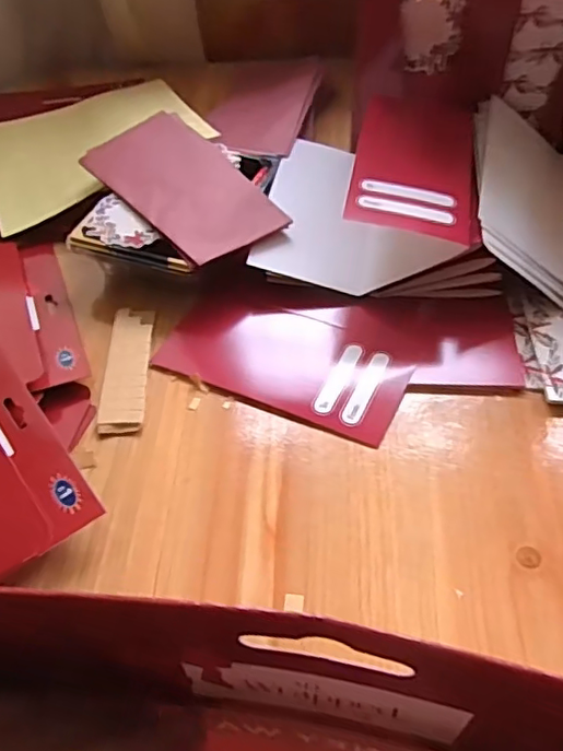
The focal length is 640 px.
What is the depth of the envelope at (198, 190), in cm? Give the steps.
Endpoints: (123, 132), (253, 245)
Physical size ~ 14.0 cm
Apparent size = sqrt((253 - 123)**2 + (245 - 132)**2) = 172 px
Distance from the camera = focal length * physical size / apparent size = 640 * 14.0 / 172 = 52.1 cm
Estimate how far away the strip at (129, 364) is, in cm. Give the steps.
Endpoints: (134, 310), (118, 436)
Physical size ~ 9.2 cm
Apparent size = sqrt((134 - 118)**2 + (436 - 310)**2) = 127 px
Distance from the camera = focal length * physical size / apparent size = 640 * 9.2 / 127 = 46.4 cm
